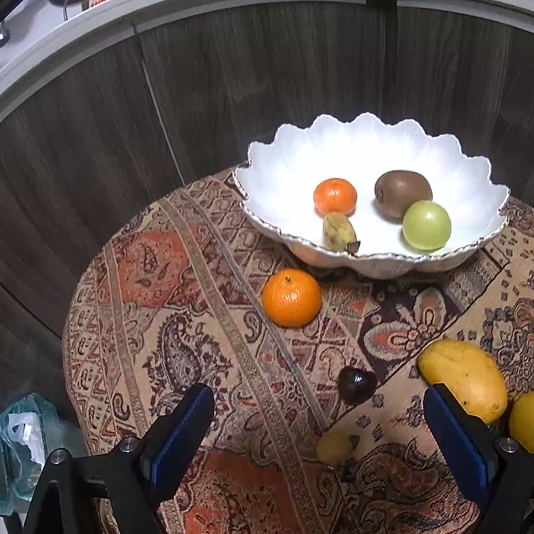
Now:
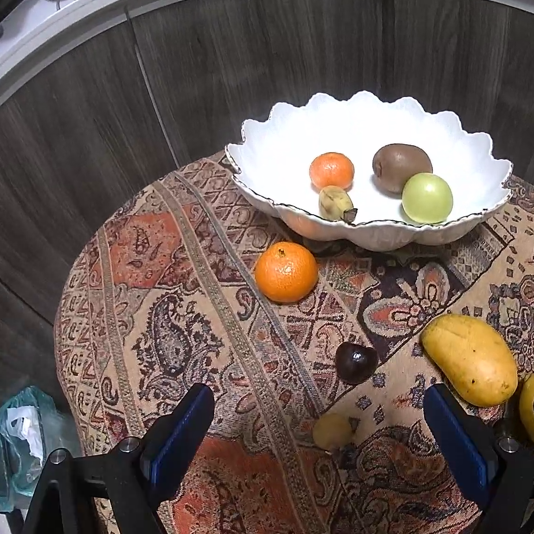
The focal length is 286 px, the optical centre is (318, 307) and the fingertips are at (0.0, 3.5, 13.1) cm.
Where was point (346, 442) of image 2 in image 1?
[347, 458]
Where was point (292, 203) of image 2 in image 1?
[299, 235]
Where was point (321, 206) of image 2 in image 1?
[326, 234]
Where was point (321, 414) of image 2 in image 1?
[324, 432]
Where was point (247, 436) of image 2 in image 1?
[255, 451]
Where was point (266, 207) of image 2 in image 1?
[272, 234]
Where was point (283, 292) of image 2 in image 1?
[289, 317]
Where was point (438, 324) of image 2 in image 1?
[434, 349]
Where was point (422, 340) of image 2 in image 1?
[419, 363]
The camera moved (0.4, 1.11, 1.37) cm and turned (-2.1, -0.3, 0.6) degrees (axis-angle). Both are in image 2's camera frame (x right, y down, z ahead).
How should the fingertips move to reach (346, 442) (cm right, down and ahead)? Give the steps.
Same point in image 1: (347, 458)
Lens distortion: too large to triangulate
Estimated depth ≈ 15.7 cm
Right of the camera ≈ 1.7 cm
Down from the camera ≈ 8.1 cm
Offset = (right, down, depth) − fingertips = (1.7, 8.1, 15.7) − (0.0, 3.5, 13.1) = (1.7, 4.6, 2.6) cm
Between the fingers? no
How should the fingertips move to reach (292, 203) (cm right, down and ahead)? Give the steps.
Same point in image 1: (299, 235)
Lens distortion: too large to triangulate
Estimated depth ≈ 26.7 cm
Right of the camera ≈ -2.5 cm
Down from the camera ≈ -10.2 cm
Offset = (right, down, depth) − fingertips = (-2.5, -10.2, 26.7) − (0.0, 3.5, 13.1) = (-2.5, -13.7, 13.6) cm
Between the fingers? no
